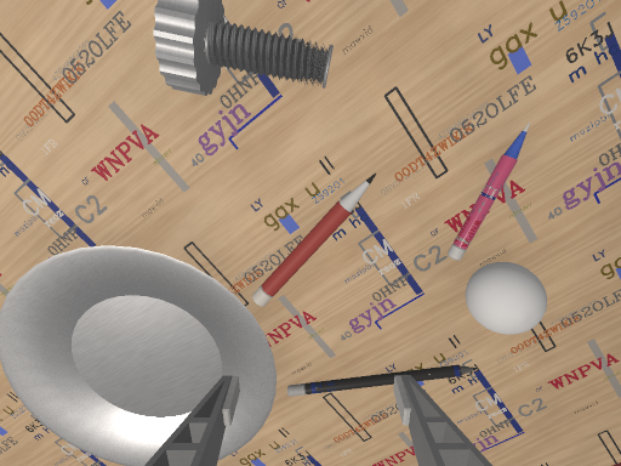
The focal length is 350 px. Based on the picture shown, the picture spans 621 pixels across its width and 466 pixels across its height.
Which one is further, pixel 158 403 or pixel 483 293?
pixel 158 403

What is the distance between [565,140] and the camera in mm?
196

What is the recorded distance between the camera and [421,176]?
8.10 inches

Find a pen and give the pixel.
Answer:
(486,197)

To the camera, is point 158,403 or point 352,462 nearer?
point 158,403

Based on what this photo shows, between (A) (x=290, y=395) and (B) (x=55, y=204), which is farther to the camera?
(A) (x=290, y=395)

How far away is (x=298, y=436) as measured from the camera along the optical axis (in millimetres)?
283

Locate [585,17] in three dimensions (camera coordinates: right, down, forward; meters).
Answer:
(0.139, -0.109, 0.175)

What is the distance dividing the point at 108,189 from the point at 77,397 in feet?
0.554

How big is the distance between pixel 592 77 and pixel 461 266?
12.4cm

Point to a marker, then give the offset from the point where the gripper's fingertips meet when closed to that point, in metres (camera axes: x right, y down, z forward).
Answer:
(309, 244), offset (-0.002, -0.045, 0.091)

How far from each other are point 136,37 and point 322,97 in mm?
104

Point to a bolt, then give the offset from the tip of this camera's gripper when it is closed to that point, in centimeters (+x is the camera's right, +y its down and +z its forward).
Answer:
(227, 45), offset (-4.0, -13.7, 3.5)

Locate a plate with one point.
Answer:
(130,351)

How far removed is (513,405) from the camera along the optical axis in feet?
0.870

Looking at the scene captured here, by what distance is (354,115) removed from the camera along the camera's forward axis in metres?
0.195

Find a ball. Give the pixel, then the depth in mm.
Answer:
(506, 297), 189 mm

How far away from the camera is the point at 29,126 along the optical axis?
0.664ft

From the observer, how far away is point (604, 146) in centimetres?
19.7

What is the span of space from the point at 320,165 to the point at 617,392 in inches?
10.98

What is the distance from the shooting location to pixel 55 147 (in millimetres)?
206

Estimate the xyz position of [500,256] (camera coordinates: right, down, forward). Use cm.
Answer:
(12.2, 1.5, 22.2)
